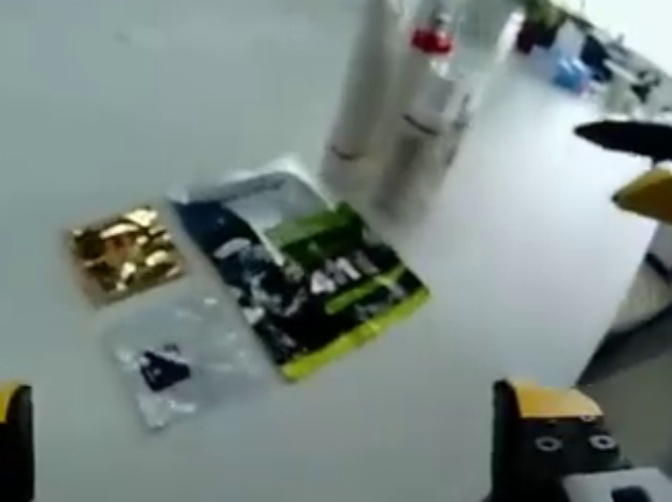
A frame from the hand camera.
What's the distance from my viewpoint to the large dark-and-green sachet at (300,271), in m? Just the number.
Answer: 0.270
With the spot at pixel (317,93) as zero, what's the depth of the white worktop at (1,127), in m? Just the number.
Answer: -0.177
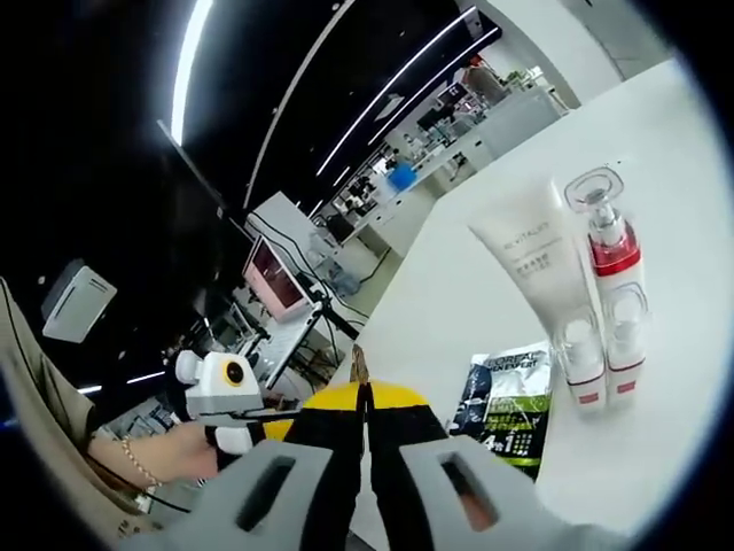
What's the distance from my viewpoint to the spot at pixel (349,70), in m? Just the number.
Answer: 2.587
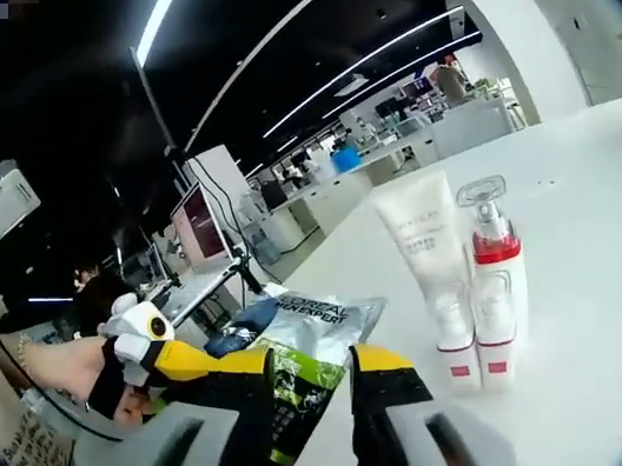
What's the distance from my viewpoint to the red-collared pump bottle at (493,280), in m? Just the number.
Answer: 0.120
